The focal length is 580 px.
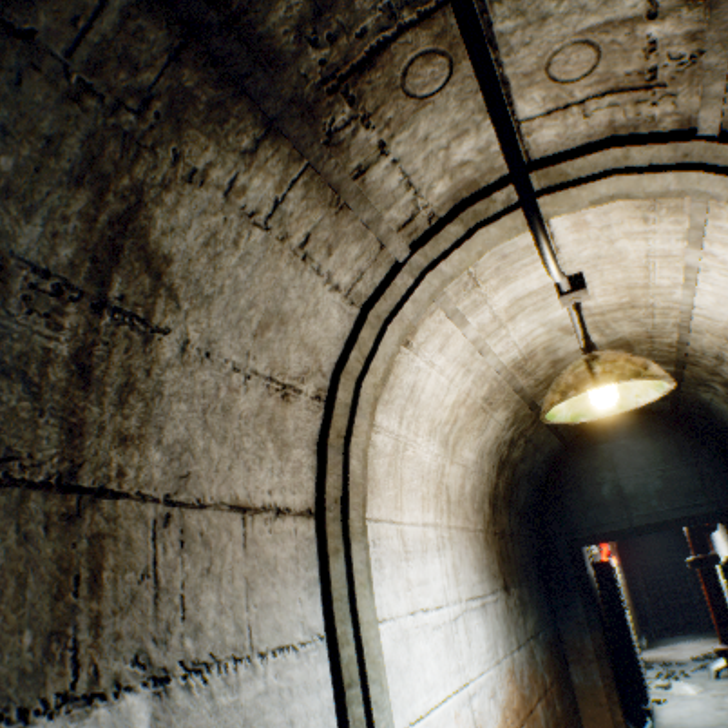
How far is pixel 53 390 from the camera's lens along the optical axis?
993 mm

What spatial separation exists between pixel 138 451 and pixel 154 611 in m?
0.30

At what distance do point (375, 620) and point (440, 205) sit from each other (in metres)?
1.25

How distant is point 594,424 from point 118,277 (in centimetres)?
432

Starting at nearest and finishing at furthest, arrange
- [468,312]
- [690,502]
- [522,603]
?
[468,312], [522,603], [690,502]

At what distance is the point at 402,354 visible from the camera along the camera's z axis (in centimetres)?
207

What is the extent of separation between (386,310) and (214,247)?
0.67m

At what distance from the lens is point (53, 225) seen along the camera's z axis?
100 centimetres

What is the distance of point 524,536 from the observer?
13.5ft

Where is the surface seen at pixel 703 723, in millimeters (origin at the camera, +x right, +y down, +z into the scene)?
(3934, 4168, 6104)

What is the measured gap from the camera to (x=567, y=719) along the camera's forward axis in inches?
147

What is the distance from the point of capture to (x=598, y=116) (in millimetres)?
1501

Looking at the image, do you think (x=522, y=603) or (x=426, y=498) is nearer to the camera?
(x=426, y=498)

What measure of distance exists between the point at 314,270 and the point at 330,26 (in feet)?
1.82

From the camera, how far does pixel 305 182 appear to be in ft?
4.51

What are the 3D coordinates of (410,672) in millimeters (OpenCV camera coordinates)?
(160, 1064, 1887)

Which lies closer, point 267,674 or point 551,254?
point 267,674

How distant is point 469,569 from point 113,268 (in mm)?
2303

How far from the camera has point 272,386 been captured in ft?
4.96

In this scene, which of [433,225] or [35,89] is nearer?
[35,89]

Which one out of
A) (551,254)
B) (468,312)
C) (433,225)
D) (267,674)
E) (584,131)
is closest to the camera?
(267,674)

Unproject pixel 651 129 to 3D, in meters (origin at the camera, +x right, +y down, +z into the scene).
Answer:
(0.74, -0.59, 1.51)

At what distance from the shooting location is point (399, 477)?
2216 mm
